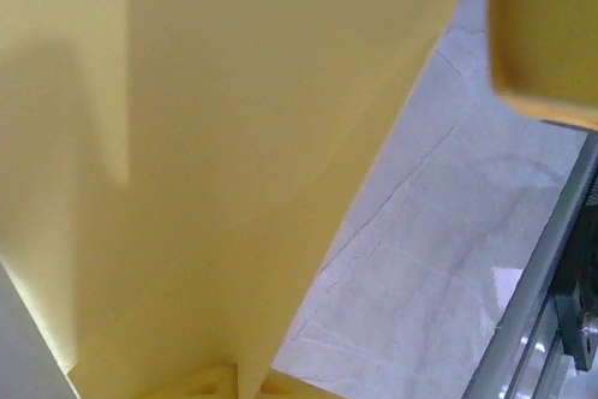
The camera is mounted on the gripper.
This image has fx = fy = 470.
The hand-frame displacement from the fingertips to the paper at pixel (216, 140) is 4 mm left, 44 mm up and 23 mm forward.
